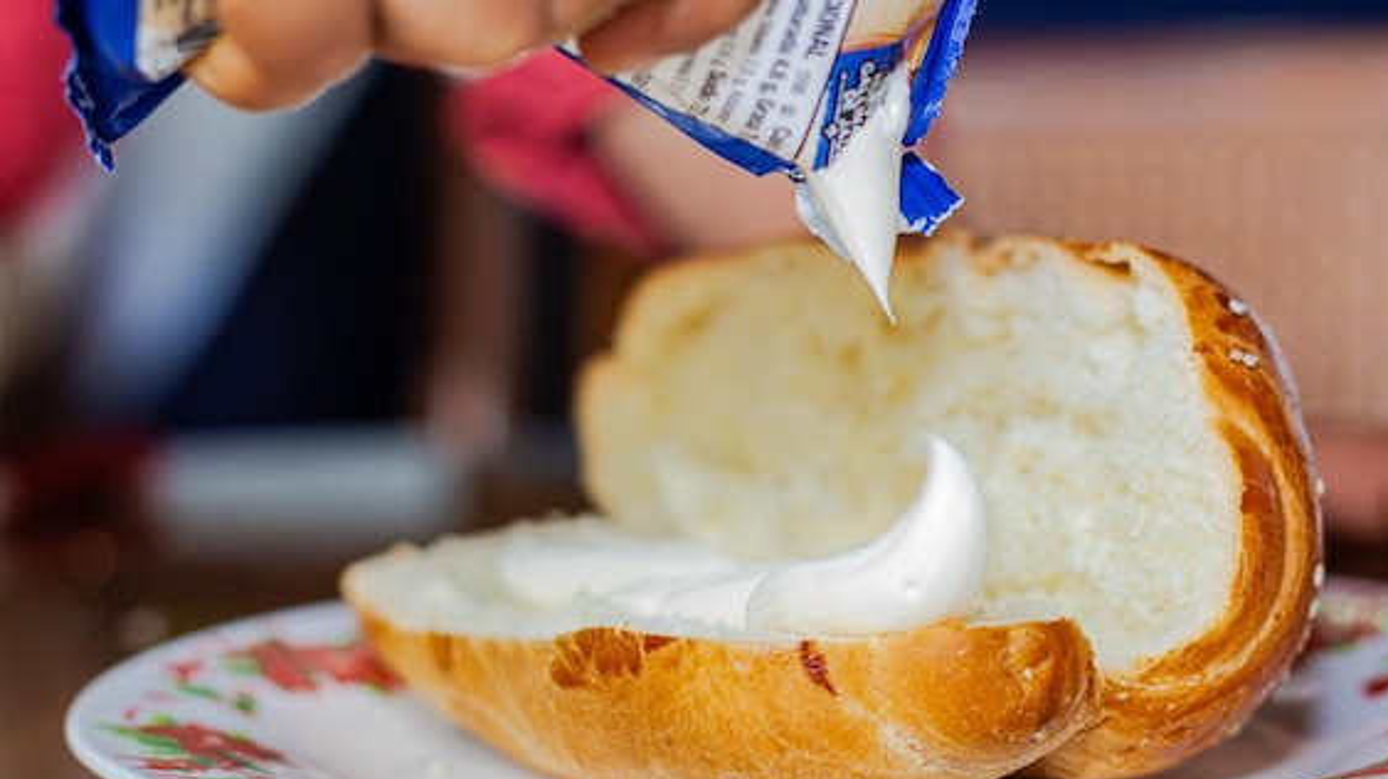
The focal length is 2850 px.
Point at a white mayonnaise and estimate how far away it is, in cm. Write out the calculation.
Location: (780, 590)
Opposite edges: (509, 585), (987, 550)
Size in pixels = sqrt((987 - 509)^2 + (585 - 550)^2) = 479 px
Real size ≈ 6.1 cm
Distance = focal length * real size / size in pixels = 2850 * 6.1 / 479 = 36.3 cm
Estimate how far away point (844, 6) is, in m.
0.337
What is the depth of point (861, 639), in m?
0.352
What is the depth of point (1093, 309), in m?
0.407
